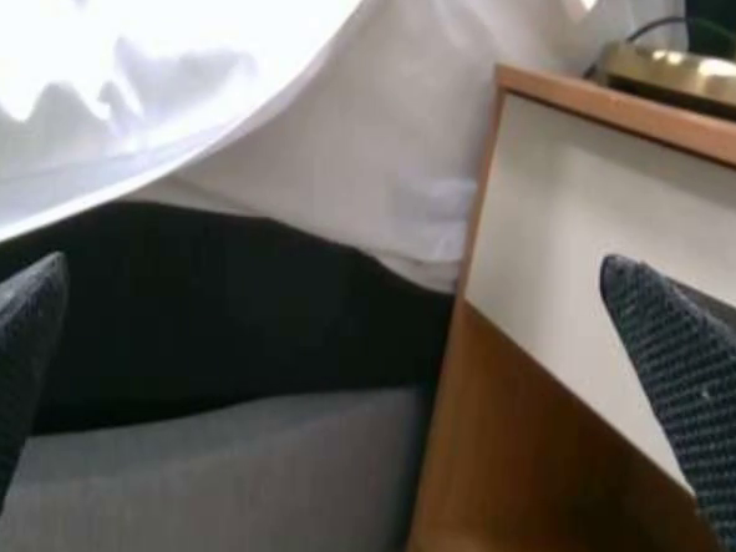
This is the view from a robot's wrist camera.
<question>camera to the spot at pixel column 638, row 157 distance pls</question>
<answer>39.2 cm</answer>
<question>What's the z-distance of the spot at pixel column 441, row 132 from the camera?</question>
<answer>45.9 cm</answer>
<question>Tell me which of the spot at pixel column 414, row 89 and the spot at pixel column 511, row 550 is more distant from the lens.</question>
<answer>the spot at pixel column 511, row 550</answer>
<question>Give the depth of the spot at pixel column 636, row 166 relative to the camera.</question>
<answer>39.3 cm</answer>
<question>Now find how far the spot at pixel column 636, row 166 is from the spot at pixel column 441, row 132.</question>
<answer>13.1 cm</answer>
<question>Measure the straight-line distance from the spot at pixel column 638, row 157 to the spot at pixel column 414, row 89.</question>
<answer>14.4 cm</answer>
